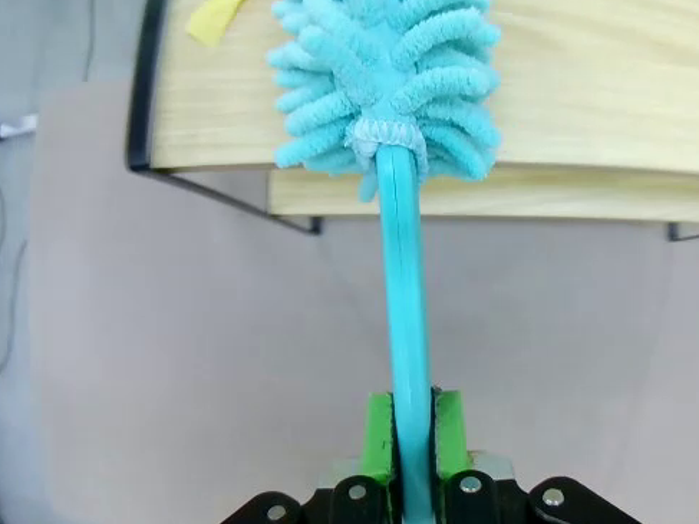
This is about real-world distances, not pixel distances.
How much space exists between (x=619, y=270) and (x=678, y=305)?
85mm

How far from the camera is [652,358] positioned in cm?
50.2

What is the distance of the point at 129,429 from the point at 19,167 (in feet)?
4.912

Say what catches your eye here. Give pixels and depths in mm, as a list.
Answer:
- top board (633, 50): 190 mm
- yellow scrap (224, 10): 216 mm

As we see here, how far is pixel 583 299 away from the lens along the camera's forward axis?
1.692ft

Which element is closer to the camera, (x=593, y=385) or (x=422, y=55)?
(x=422, y=55)

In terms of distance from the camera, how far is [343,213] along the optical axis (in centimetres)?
38.8

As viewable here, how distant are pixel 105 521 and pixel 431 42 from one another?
0.712 metres

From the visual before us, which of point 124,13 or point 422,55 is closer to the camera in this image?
point 422,55

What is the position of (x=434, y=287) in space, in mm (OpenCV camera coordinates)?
(88, 27, 538)

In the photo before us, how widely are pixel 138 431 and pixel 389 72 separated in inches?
23.06

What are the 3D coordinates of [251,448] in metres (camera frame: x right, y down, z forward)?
(-0.113, 0.212, 0.563)

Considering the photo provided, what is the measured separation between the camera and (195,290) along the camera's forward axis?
57.4cm

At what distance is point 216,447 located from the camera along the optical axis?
569 mm

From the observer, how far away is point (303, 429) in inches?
21.84

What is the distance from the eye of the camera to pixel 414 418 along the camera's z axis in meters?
0.124

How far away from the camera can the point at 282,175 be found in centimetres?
39.6

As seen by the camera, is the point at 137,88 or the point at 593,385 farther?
the point at 593,385
